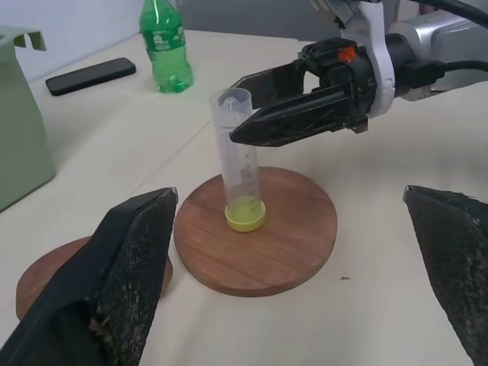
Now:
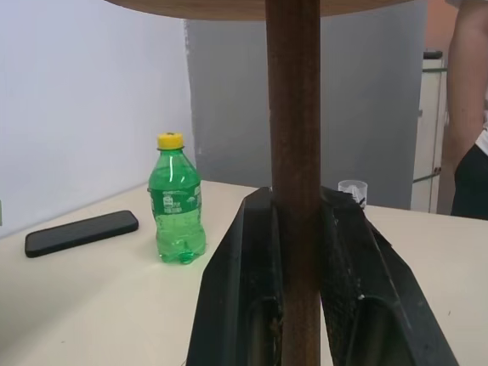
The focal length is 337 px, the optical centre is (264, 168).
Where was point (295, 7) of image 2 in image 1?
moved
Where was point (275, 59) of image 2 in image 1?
moved
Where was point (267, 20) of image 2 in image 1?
moved
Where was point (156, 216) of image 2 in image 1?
[150, 53]
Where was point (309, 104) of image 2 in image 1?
moved
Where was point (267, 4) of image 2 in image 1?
moved
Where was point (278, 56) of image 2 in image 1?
moved
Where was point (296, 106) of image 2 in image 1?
moved
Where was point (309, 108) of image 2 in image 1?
moved
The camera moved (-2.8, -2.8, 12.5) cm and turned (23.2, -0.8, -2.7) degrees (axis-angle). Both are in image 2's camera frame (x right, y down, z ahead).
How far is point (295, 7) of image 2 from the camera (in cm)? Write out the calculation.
Same point in image 1: it moved, so can't triangulate
Depth by eye ≈ 7.8 cm
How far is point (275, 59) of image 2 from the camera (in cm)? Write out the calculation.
Same point in image 1: it moved, so can't triangulate
Depth by eye ≈ 8.0 cm
